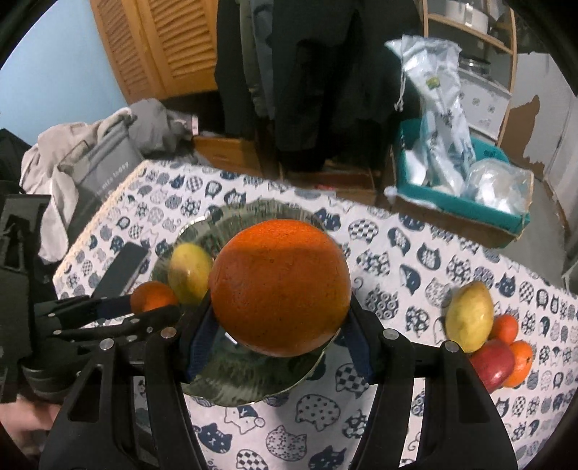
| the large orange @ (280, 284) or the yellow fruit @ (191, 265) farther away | The yellow fruit |
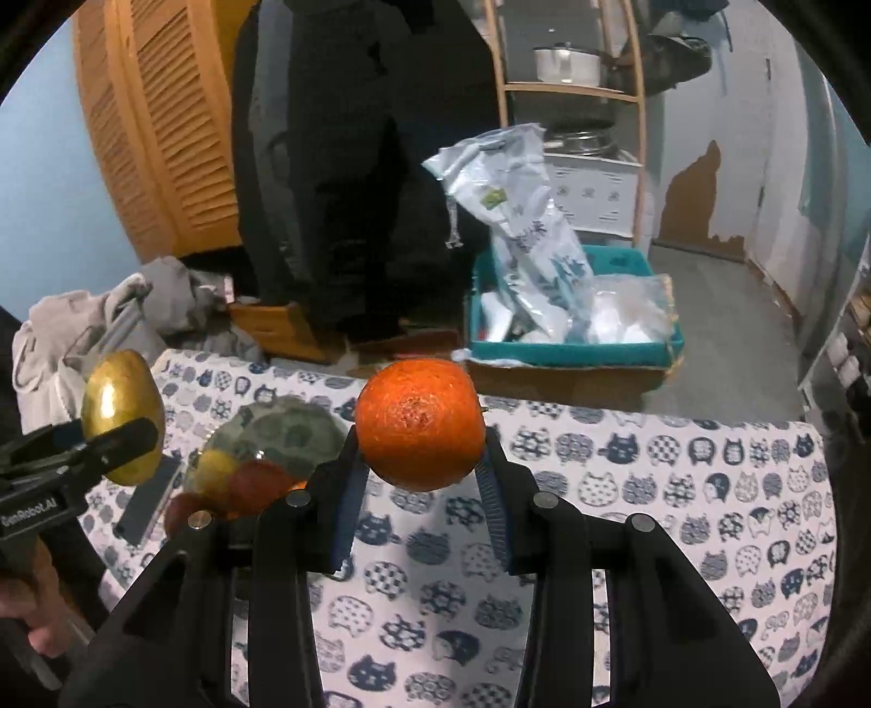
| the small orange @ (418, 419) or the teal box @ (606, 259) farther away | The teal box |
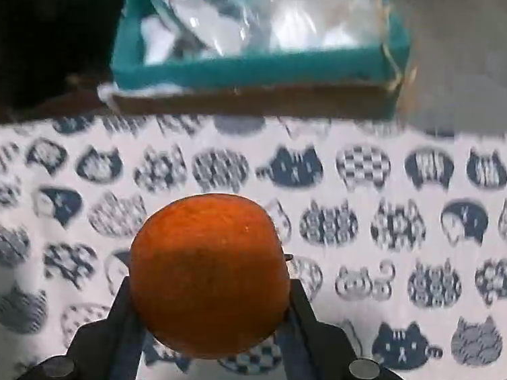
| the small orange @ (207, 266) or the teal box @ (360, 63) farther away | The teal box |
